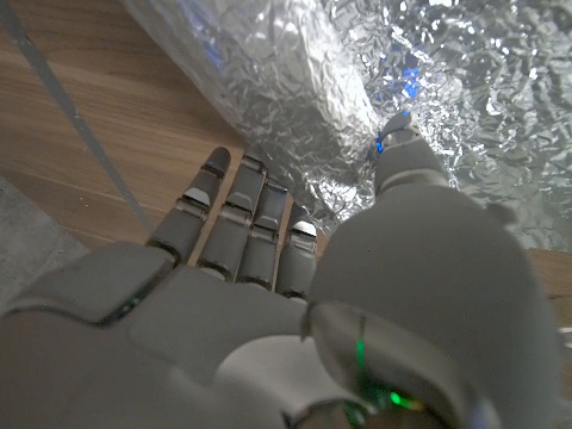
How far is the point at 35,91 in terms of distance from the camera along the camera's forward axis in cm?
22.1

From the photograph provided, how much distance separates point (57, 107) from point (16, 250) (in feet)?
1.10

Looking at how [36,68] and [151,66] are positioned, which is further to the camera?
[36,68]

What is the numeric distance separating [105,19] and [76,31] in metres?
0.03

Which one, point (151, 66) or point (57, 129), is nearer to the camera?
point (151, 66)

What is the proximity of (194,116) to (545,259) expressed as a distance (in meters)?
0.32

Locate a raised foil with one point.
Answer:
(447, 72)

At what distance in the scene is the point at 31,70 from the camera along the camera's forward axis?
0.20m

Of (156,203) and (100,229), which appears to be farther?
(100,229)

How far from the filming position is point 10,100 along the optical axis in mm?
237

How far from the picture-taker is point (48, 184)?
35.4cm

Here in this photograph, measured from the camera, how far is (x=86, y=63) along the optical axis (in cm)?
18.8

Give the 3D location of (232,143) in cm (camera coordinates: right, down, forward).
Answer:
(-4.4, -5.4, 21.8)

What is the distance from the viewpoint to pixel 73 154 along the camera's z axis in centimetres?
28.3

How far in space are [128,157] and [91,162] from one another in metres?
0.06

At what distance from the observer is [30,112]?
243 millimetres

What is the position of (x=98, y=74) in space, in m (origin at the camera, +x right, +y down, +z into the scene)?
(-0.140, -0.096, 0.193)

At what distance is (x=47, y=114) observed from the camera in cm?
24.1
